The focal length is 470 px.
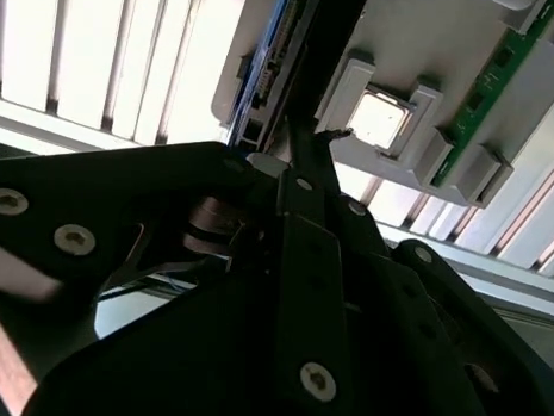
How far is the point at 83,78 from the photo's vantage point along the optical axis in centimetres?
31.1

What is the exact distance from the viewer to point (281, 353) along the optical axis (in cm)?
6.8

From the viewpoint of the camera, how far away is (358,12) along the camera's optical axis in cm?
14.0

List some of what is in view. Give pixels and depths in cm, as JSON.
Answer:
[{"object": "disk", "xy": [282, 36], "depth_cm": 14.5}]

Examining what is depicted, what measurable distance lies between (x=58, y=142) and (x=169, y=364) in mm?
318

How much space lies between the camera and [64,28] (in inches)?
11.54

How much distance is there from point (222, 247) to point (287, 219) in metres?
0.022

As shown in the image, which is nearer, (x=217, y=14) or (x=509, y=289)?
(x=217, y=14)

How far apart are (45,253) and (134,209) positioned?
23 mm

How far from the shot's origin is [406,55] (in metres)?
0.291

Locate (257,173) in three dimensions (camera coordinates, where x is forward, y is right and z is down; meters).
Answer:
(0.121, -0.005, -0.009)

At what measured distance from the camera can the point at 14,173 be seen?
0.269ft

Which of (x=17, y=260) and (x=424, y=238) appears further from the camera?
(x=424, y=238)

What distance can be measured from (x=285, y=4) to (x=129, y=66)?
0.193 m

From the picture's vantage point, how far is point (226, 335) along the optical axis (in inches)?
2.99

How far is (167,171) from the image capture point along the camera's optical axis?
102mm

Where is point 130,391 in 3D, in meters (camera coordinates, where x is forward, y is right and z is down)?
(0.062, -0.019, 0.024)

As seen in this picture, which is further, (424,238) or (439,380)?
(424,238)
